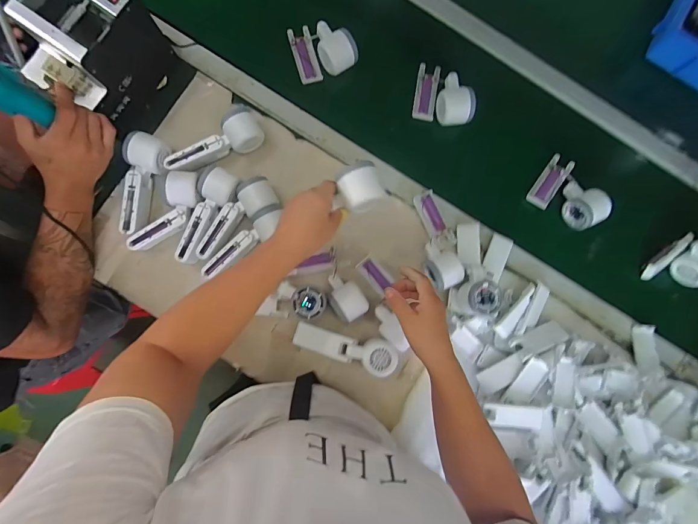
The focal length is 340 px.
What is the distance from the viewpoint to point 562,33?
771mm

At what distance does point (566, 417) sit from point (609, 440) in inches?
2.89

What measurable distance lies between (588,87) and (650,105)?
129 millimetres

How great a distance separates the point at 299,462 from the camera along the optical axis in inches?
9.82

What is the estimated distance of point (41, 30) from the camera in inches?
17.93

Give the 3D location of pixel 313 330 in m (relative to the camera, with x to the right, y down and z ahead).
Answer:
(-0.061, 0.116, 0.575)

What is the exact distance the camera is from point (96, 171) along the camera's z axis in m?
0.525

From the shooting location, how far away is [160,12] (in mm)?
836

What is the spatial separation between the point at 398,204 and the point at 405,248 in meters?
0.080

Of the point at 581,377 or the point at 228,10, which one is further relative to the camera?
the point at 228,10

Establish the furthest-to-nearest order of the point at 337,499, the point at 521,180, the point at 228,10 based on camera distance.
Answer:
the point at 228,10 > the point at 521,180 > the point at 337,499

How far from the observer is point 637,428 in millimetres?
571

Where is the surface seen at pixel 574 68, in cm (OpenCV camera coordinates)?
(52.7, -45.3, 79.3)

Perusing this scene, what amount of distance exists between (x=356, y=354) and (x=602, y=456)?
0.437m

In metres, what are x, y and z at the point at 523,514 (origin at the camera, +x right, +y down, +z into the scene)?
(0.182, 0.262, 0.352)

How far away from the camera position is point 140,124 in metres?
0.613

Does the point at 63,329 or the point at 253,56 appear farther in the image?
the point at 253,56

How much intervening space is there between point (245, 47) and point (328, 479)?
42.66 inches

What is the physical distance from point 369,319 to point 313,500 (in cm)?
39.9

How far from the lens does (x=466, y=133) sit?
34.65 inches

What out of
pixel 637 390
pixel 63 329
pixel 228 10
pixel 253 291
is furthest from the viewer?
pixel 228 10

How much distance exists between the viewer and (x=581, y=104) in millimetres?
806

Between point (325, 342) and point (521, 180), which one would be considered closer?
point (325, 342)
